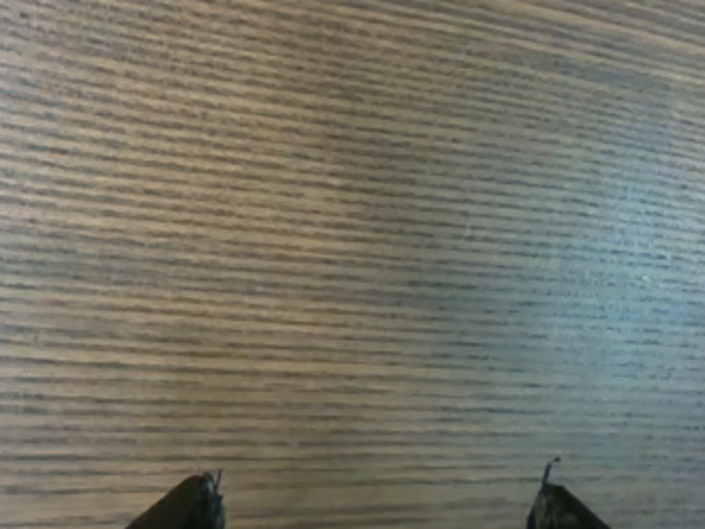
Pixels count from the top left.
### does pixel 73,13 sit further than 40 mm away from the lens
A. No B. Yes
B. Yes

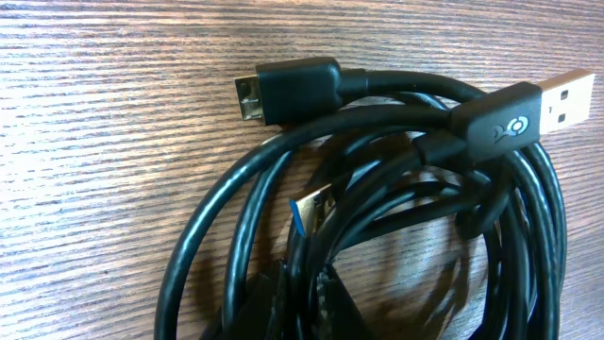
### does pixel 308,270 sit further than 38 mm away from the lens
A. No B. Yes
B. Yes

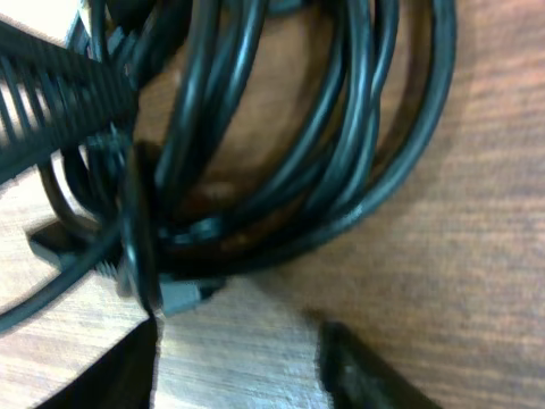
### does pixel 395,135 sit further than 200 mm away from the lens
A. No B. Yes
A. No

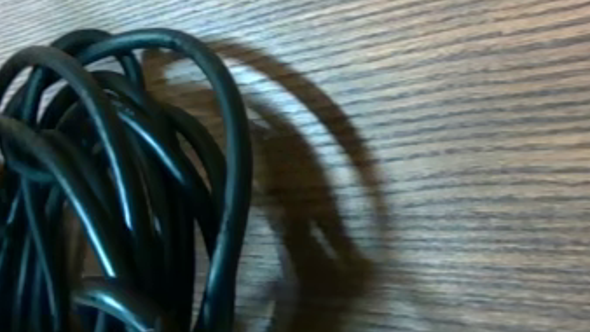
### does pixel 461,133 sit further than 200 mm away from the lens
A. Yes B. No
B. No

